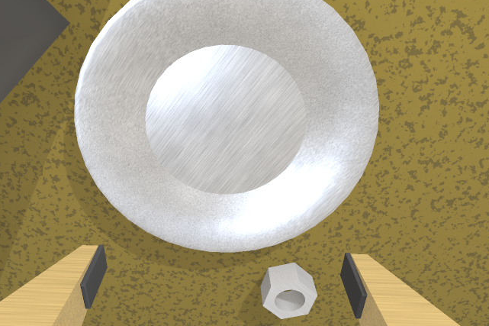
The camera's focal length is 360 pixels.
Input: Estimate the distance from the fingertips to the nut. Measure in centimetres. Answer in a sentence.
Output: Right now, the nut is 21.6cm from the gripper tips.
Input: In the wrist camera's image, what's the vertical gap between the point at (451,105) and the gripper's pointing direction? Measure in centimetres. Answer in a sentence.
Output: The gripper-frame vertical offset from the gripper line to the point at (451,105) comes out to 0.4cm up.
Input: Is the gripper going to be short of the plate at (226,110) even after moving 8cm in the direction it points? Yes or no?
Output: Yes.
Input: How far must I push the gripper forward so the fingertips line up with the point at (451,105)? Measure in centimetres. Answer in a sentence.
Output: The axial distance from the jaws to the point at (451,105) is 14.0cm.
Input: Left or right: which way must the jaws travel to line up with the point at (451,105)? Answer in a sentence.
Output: The point at (451,105) is positioned to the gripper's right.
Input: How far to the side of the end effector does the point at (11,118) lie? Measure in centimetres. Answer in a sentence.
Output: To be in line with the point at (11,118), the fingertips should slide 14.6cm left.
